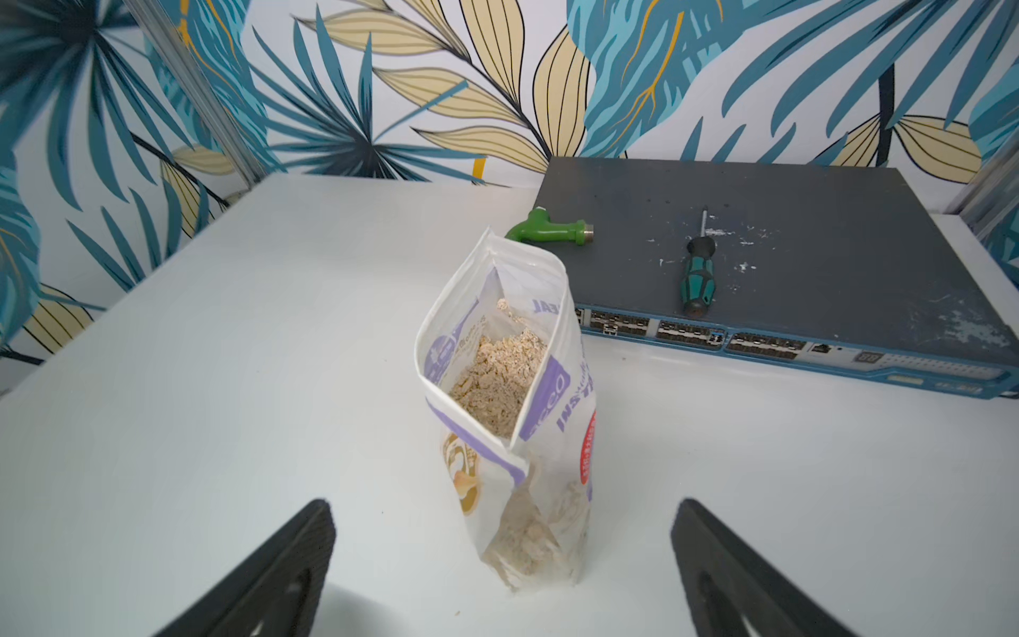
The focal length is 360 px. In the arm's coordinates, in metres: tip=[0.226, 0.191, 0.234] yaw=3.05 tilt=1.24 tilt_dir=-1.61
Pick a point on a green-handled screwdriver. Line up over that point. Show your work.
Green-handled screwdriver: at (698, 280)
Where the gripper would land: (547, 626)
Offset right in the picture ≈ 0.165 m
Offset up in the picture ≈ 0.228 m
Picture right, in the arm's axes = (cos(yaw), sin(yaw)) = (cos(3.05), sin(3.05)) = (-0.996, 0.091)
Picture up, in the arm's axes = (-sin(yaw), cos(yaw)) = (-0.091, -0.996)
Move = offset right · picture right + offset up · picture up = 0.165 · (-0.996, 0.091) + 0.228 · (-0.091, -0.996) = (-0.185, -0.212) m
Target = tip + move = (0.226, 0.191) + (-0.185, -0.212) = (0.041, -0.021) m
Distance to move = √((-0.185)² + (-0.212)²) = 0.281 m
Already lined up (within 0.02 m)? 0.281 ≥ 0.02, so no
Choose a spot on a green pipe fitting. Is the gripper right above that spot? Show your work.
Green pipe fitting: at (535, 229)
Where the gripper would land: (547, 626)
Offset right in the picture ≈ 0.018 m (measured parallel to the ground, though from here the point appears left of the landing spot)
Offset up in the picture ≈ 0.339 m
Picture right, in the arm's axes = (cos(yaw), sin(yaw)) = (cos(3.05), sin(3.05)) = (-0.996, 0.091)
Picture up, in the arm's axes = (-sin(yaw), cos(yaw)) = (-0.091, -0.996)
Move = offset right · picture right + offset up · picture up = 0.018 · (-0.996, 0.091) + 0.339 · (-0.091, -0.996) = (-0.049, -0.336) m
Target = tip + move = (0.226, 0.191) + (-0.049, -0.336) = (0.177, -0.145) m
Distance to move = √((-0.049)² + (-0.336)²) = 0.340 m
Lined up (within 0.02 m)? 0.340 ≥ 0.02, so no
